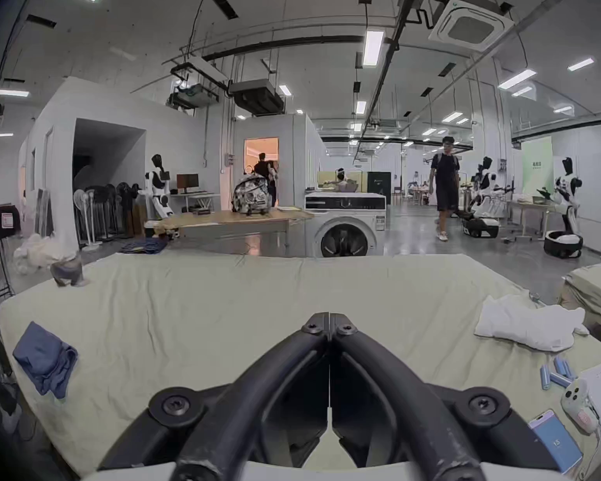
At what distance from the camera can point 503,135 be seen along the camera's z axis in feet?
12.936

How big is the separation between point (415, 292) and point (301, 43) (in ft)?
15.424

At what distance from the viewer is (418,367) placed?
375 mm

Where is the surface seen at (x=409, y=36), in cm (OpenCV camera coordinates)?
(274.9, -542.2, 363.2)

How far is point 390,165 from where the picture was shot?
695.9 centimetres

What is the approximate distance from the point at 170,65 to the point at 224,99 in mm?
1992

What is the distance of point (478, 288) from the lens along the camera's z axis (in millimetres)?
616

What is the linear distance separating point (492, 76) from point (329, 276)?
7.779m

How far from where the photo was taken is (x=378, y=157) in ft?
22.987

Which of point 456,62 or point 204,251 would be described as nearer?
point 204,251

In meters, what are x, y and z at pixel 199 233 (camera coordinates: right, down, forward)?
(-0.590, -0.030, 1.215)

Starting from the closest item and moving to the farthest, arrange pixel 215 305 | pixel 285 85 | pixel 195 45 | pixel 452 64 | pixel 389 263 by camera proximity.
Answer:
pixel 215 305
pixel 389 263
pixel 195 45
pixel 452 64
pixel 285 85

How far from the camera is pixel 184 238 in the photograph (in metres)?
1.246

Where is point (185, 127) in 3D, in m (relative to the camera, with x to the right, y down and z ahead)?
(-3.346, -3.052, 5.220)

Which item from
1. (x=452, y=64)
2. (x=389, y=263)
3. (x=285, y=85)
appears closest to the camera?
(x=389, y=263)

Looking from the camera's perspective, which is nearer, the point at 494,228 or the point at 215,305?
the point at 215,305

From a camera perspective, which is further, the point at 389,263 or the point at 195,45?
the point at 195,45

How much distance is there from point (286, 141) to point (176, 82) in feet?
12.561

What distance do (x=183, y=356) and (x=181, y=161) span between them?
620.8cm

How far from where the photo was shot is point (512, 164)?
4037mm

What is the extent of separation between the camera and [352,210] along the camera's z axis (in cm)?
152.0

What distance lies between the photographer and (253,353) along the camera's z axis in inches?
18.60

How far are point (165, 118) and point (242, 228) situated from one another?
5.407 m
